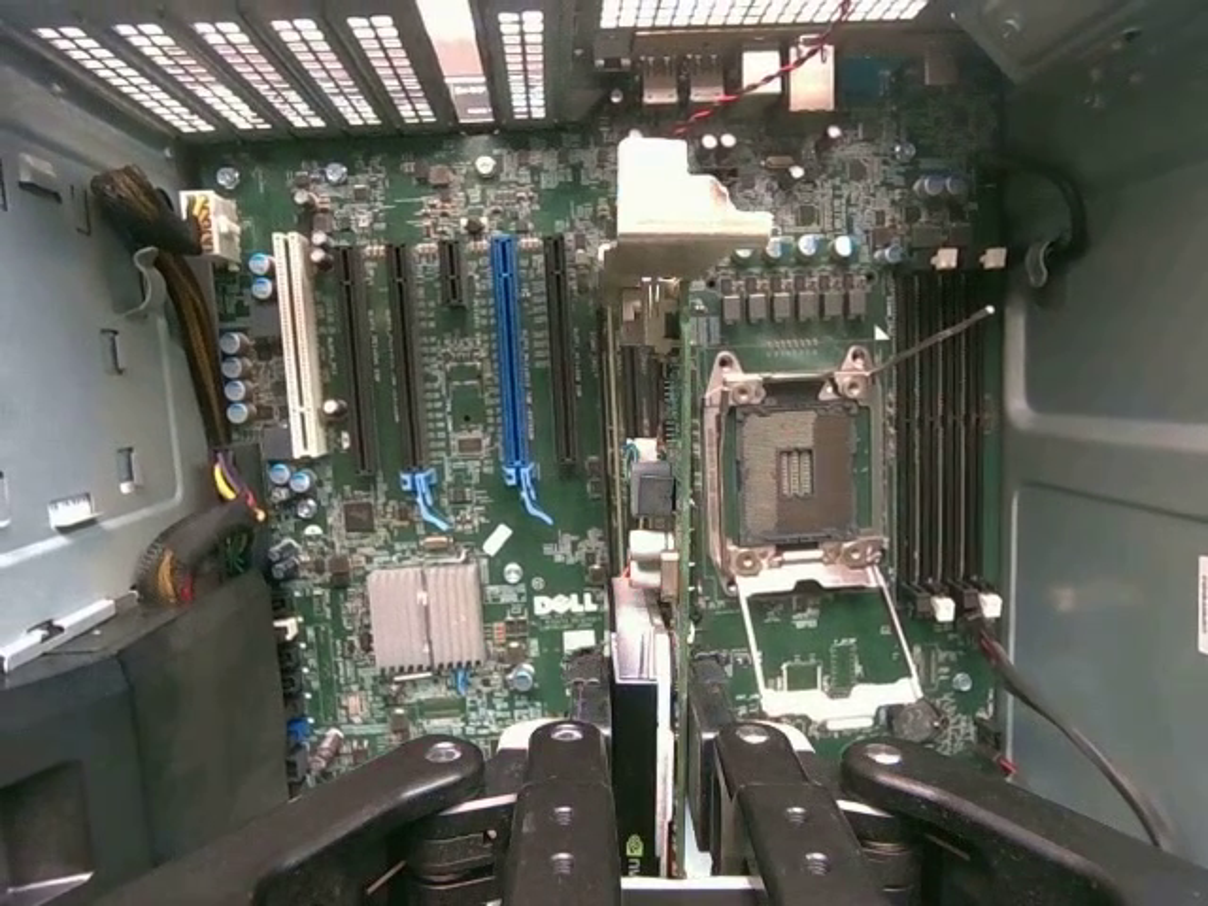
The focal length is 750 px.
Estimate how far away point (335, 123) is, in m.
0.273
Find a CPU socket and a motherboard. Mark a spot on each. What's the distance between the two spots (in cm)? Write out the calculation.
CPU socket: at (784, 463), depth ≈ 31.2 cm
Motherboard: at (453, 474), depth ≈ 30.5 cm
Gap across the image ≈ 13.7 cm
Depth gap = 31.2 - 30.5 = 0.7 cm
Straight-line distance = sqrt(gap across the image^2 + depth gap^2) = sqrt(13.7^2 + 0.7^2) = 13.7 cm
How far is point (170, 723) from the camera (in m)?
0.210
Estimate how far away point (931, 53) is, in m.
0.276
